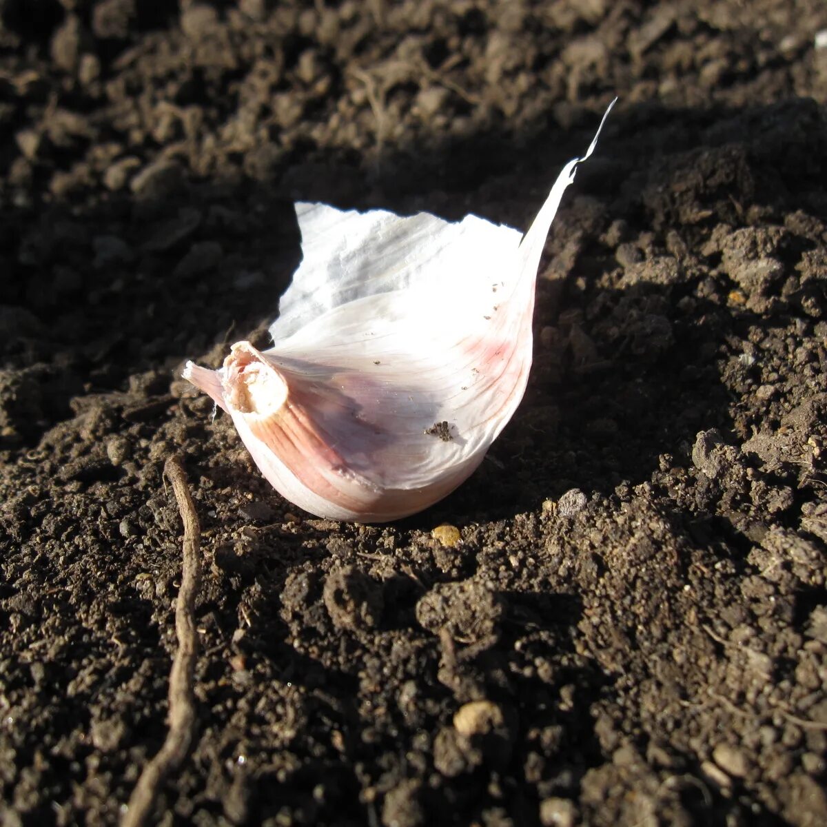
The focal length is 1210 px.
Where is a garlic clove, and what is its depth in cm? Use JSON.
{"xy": [389, 356], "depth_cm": 11.4}
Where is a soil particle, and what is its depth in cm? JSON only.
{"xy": [462, 610], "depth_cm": 10.2}
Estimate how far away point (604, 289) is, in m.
0.13
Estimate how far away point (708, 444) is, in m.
0.11
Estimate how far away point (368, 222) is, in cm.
12.3
